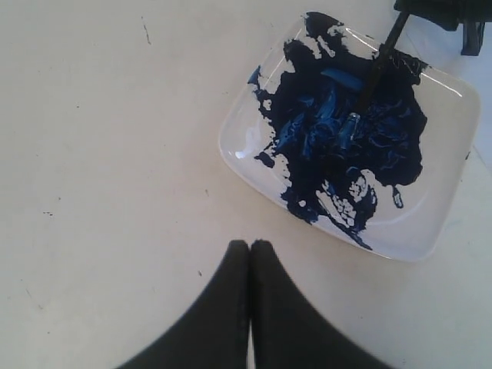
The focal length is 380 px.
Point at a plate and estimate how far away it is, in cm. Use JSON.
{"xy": [446, 154], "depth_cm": 41.1}
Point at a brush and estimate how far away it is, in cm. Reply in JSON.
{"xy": [380, 58], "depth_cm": 44.1}
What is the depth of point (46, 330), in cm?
31.1
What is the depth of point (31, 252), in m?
0.335
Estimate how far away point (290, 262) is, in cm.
35.3
